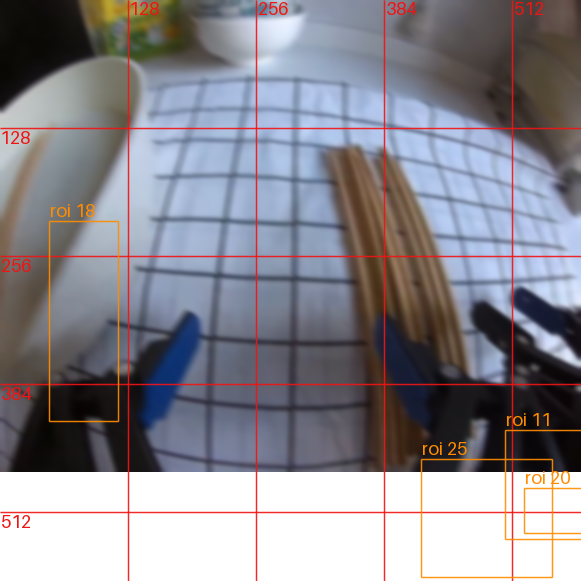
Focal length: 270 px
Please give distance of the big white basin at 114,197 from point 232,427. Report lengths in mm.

~133 mm

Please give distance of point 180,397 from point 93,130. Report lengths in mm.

~232 mm

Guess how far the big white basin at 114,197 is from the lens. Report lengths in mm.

~96 mm

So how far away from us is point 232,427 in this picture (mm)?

~118 mm

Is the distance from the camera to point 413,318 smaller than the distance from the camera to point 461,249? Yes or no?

Yes

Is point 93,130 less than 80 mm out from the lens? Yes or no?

No

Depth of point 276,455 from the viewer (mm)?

~112 mm

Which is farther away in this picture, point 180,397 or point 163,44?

Point 163,44

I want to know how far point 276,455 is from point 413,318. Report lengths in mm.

~120 mm

